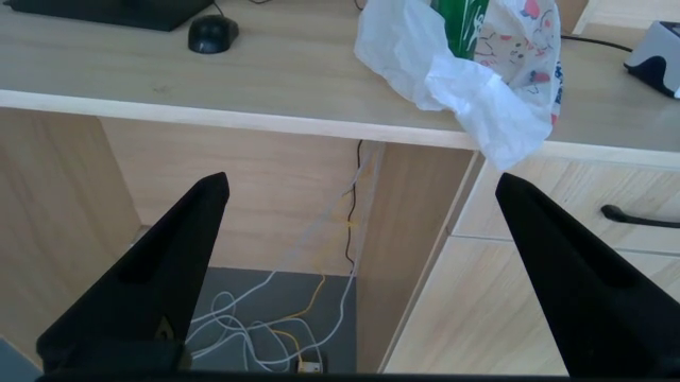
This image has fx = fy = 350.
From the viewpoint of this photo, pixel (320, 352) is 107 cm away.
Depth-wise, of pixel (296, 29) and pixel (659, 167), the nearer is pixel (659, 167).
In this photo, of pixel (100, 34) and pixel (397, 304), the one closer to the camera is pixel (100, 34).
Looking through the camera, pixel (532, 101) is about 34 cm away.
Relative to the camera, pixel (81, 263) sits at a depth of 85 cm.
